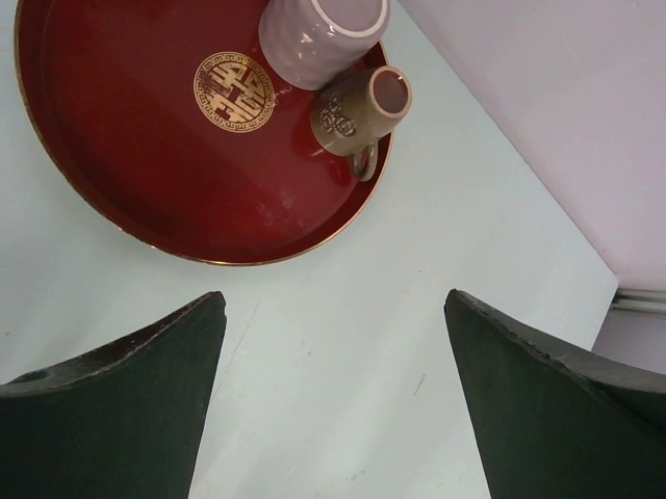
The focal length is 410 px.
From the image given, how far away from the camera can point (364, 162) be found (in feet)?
1.23

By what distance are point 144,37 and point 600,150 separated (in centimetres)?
47.4

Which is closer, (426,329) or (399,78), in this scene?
(399,78)

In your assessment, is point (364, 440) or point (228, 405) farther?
point (364, 440)

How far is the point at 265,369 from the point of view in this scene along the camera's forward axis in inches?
14.21

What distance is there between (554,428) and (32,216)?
0.33 meters

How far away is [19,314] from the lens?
0.916ft

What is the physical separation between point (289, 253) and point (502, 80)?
0.32 metres

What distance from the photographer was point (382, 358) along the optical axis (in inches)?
16.40

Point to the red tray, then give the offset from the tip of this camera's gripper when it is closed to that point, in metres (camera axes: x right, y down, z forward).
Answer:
(126, 156), offset (-0.160, -0.090, 0.158)

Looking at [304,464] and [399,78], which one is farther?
[304,464]

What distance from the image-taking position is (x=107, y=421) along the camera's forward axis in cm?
7.4

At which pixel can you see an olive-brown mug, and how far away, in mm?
(354,115), 330 mm

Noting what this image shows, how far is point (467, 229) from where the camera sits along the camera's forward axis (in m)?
0.47

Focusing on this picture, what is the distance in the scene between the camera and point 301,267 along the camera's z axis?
0.38 m

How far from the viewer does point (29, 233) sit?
0.28 meters

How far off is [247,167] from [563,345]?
0.998 ft

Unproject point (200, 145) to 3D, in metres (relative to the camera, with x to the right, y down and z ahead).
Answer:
(-0.113, -0.088, 0.333)

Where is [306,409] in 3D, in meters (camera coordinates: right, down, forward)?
(-0.029, 0.147, 0.379)

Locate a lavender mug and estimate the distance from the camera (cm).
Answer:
(317, 35), 30.2 cm
